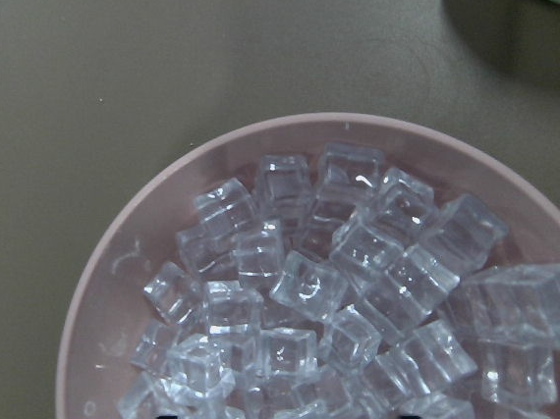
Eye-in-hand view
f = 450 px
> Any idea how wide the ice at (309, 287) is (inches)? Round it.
Somewhere near 1 in.
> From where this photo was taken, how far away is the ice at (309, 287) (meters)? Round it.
Estimated at 0.20 m.
